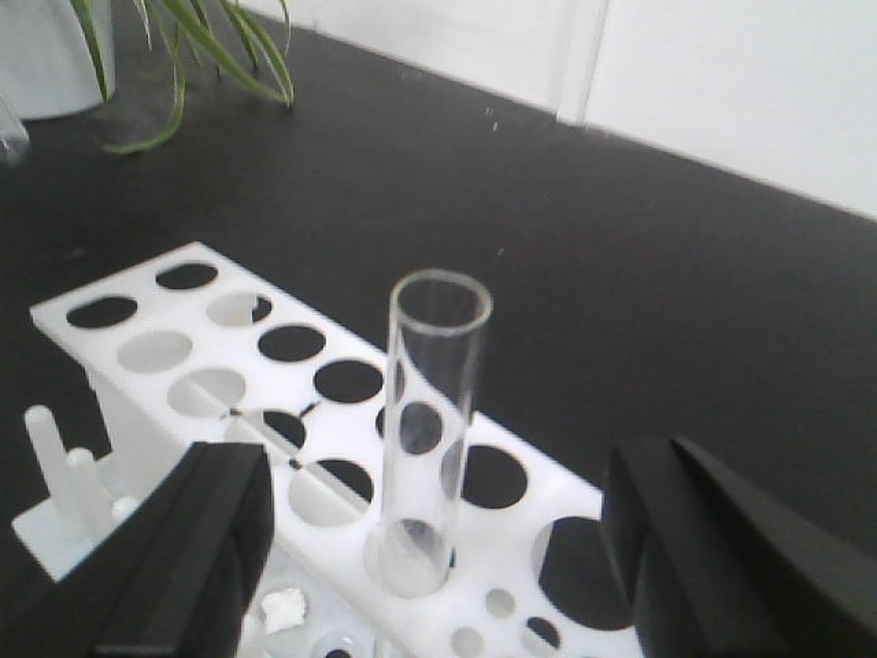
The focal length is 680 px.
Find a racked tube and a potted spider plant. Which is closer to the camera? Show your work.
Racked tube: pixel (440, 309), depth ≈ 13.6 cm
Potted spider plant: pixel (71, 51), depth ≈ 58.0 cm
Comparison: 13.6 < 58.0
Closer to the camera: racked tube
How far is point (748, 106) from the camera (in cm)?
60.5
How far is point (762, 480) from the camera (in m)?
0.34
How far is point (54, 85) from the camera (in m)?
0.58
